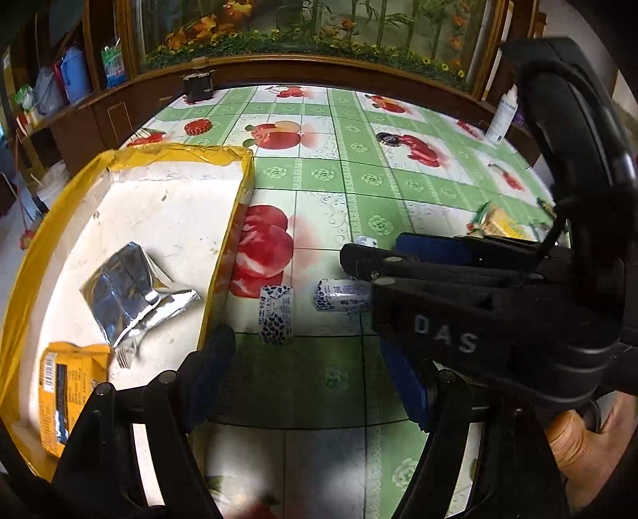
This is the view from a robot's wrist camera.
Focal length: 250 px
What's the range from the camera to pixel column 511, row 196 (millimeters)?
It's about 283 mm away.
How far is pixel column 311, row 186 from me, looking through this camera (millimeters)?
The camera is 231 mm from pixel column 311, row 186.
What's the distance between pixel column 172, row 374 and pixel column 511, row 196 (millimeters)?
Straight line: 458 mm.
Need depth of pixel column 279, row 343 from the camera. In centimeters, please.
Its depth is about 14.5 cm.
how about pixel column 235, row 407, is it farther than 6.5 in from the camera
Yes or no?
no
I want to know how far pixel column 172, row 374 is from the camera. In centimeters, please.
7.2 cm.
